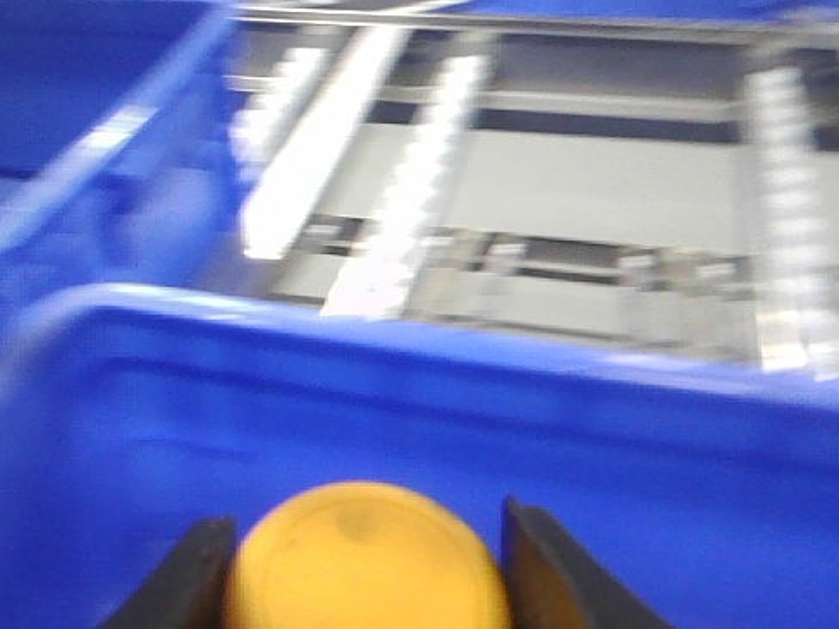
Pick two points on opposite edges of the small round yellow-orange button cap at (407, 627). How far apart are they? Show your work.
Physical span: about 3.4 cm
Opposite edges: (224, 627), (509, 627)
Span in pixels = 509 - 224 = 285 px
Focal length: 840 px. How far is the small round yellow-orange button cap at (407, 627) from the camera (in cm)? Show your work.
Depth = focal length * physical span / span in pixels = 840 * 3.4 / 285 = 10.0 cm
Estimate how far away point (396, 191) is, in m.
0.708
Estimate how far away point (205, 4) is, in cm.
58.4
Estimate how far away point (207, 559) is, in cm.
10.0
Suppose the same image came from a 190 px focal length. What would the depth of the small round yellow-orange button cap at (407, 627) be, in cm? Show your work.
Depth = focal length * physical span / span in pixels = 190 * 3.4 / 285 = 2.3 cm
